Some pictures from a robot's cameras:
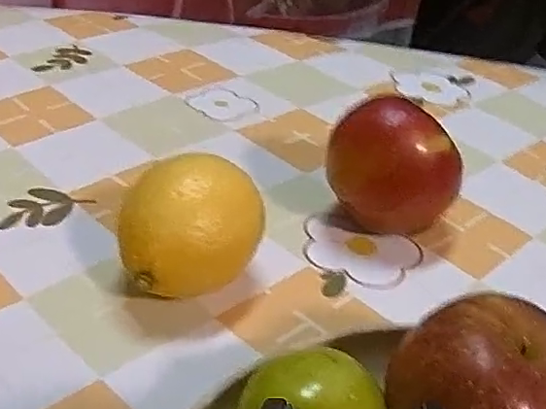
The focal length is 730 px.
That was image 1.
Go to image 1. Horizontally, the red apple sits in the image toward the right.
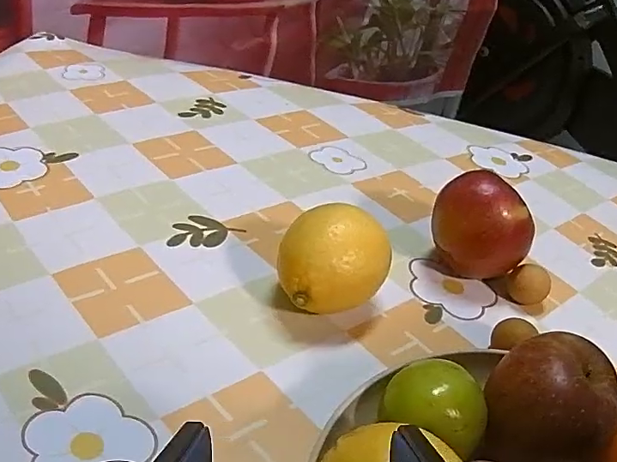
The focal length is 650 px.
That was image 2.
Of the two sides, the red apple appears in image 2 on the right.
